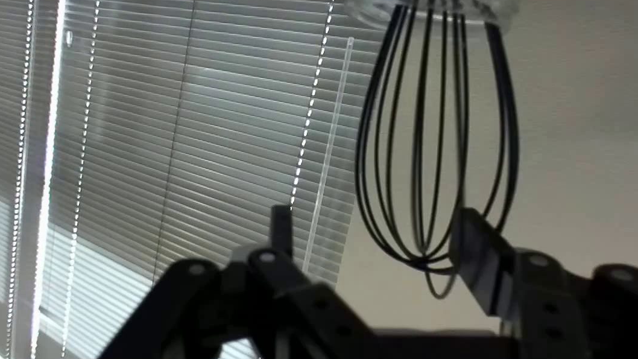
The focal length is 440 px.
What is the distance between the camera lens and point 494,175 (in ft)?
2.567

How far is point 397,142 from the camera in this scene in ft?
2.779

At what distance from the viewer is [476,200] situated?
798 mm

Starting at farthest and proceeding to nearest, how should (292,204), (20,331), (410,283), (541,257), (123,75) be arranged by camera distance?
(20,331) > (123,75) > (292,204) > (410,283) > (541,257)

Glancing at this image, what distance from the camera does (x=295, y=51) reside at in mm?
931

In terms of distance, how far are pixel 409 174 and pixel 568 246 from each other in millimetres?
283

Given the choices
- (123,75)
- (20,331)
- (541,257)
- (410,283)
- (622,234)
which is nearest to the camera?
(541,257)

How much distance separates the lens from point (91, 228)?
1269 mm

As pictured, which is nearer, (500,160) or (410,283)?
(500,160)

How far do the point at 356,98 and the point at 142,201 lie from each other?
65.7 cm

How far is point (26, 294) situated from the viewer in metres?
1.453

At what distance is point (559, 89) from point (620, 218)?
221 millimetres

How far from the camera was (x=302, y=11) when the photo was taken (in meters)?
0.921

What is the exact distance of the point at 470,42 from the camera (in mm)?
782

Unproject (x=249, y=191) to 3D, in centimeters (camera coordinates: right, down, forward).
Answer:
(-15.9, 2.8, 100.6)

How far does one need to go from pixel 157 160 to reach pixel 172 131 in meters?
0.092

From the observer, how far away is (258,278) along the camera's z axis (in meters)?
0.114

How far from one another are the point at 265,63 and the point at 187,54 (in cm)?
22.7

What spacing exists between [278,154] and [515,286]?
0.866m

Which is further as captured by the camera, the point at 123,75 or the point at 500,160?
the point at 123,75

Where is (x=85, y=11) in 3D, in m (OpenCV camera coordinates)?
(-0.652, -0.470, 1.206)

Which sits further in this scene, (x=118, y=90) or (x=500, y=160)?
(x=118, y=90)

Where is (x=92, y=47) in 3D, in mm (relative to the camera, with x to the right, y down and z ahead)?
(-631, -367, 1204)
